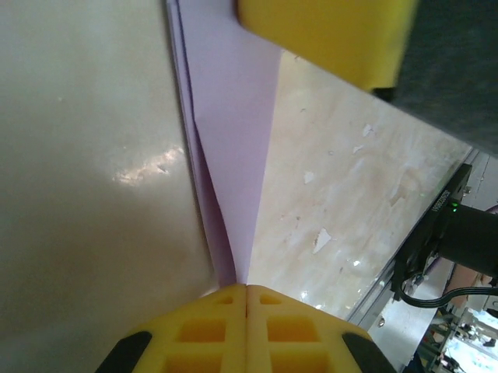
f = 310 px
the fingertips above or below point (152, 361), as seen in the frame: above
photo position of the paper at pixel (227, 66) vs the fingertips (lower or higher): higher
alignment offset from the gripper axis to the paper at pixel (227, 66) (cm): 0.5 left, then 6.6 up
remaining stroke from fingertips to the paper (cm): 1.2
